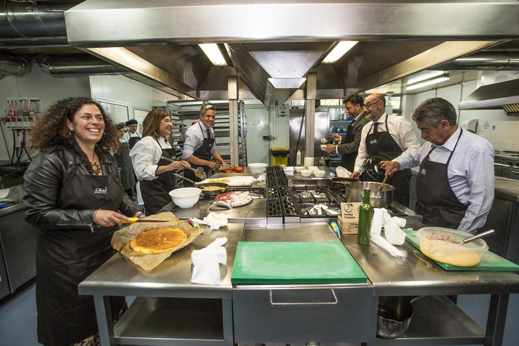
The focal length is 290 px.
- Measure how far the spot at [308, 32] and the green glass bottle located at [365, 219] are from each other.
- 96 cm.
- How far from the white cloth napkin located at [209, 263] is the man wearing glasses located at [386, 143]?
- 238 cm.
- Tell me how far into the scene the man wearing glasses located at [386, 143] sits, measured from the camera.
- 297 cm.
